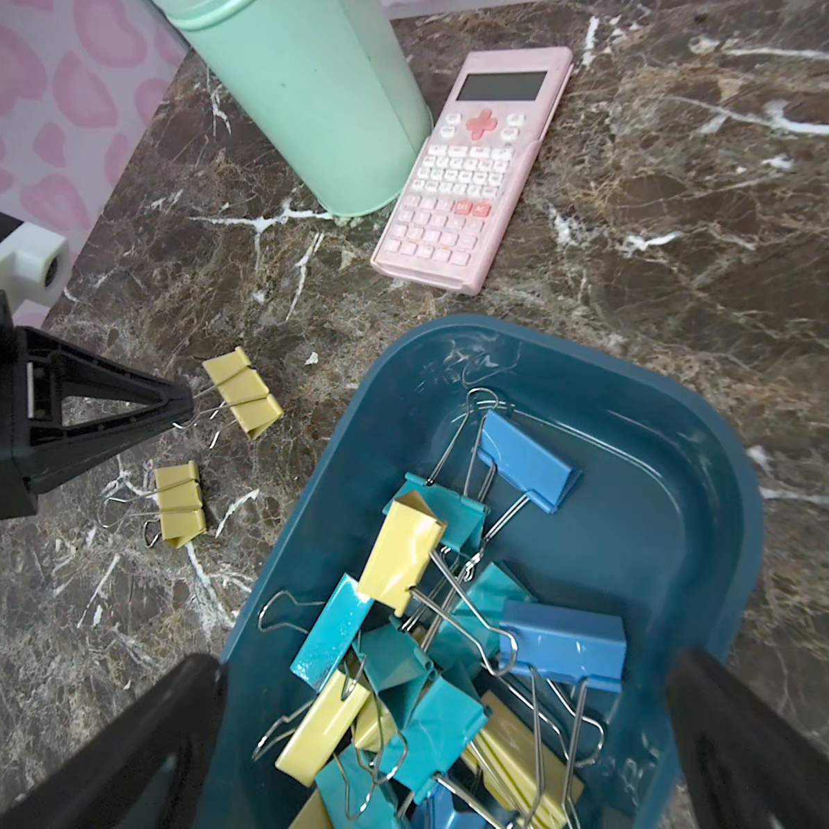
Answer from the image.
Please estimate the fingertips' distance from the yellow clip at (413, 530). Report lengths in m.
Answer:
0.123
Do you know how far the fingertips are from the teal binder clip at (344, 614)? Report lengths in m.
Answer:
0.150
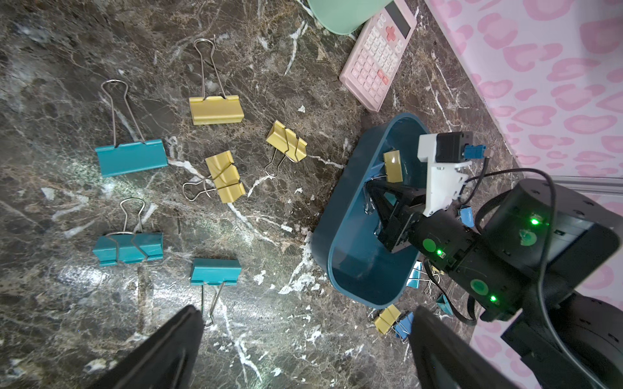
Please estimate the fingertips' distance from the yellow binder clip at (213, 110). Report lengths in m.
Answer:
0.212
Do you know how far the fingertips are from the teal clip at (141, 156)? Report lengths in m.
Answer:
0.202
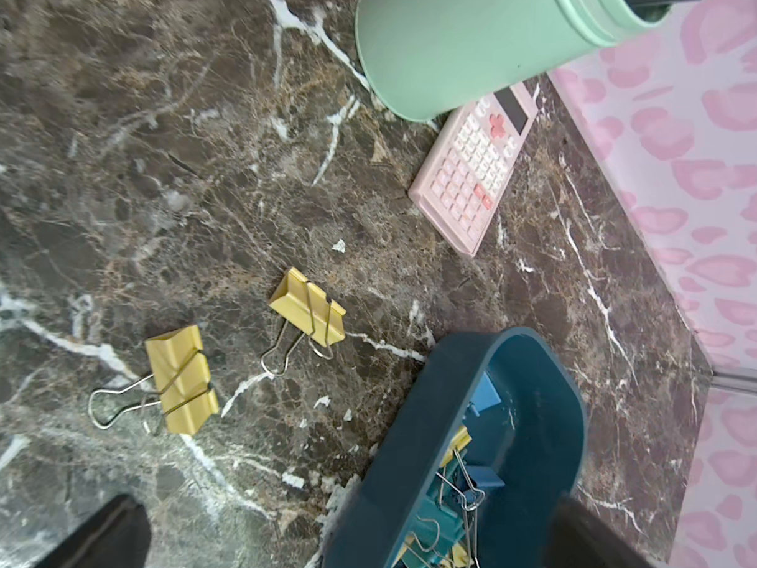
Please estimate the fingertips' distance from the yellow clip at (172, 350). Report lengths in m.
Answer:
0.149
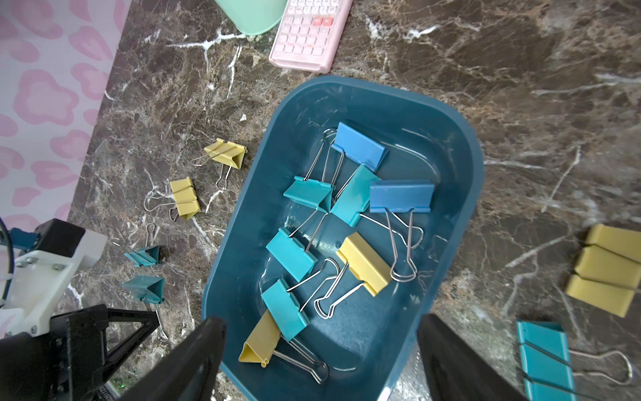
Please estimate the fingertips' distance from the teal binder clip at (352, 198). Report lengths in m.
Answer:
0.132
